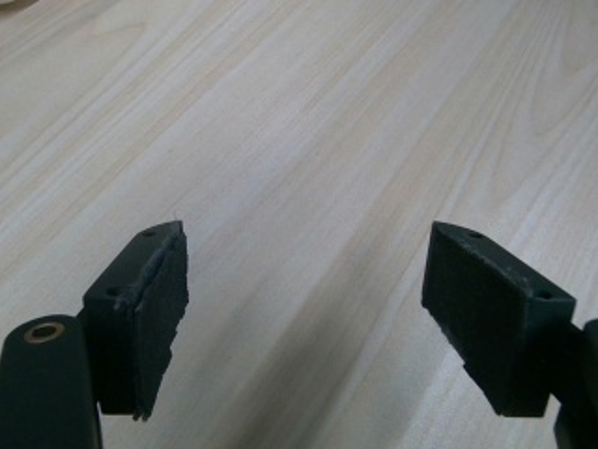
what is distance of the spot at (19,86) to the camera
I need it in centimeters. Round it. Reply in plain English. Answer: The distance between the lens and the spot at (19,86) is 16 centimetres.
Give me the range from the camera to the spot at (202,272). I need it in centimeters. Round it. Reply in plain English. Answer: In camera coordinates, the spot at (202,272) has a depth of 14 centimetres.
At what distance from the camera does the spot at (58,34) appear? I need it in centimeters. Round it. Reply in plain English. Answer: The spot at (58,34) is at a depth of 17 centimetres.
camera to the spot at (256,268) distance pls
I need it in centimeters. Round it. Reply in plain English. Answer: From the lens, the spot at (256,268) is about 14 centimetres away.
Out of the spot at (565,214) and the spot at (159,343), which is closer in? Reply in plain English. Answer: Looking at the spot at (565,214) and the spot at (159,343), what sits nearer the lens is the spot at (159,343).
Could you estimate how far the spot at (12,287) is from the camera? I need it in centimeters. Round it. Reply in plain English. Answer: The picture puts the spot at (12,287) at a depth of 13 centimetres.
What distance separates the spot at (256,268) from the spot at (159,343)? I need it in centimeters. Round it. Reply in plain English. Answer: The real-world distance between the spot at (256,268) and the spot at (159,343) is approximately 7 centimetres.
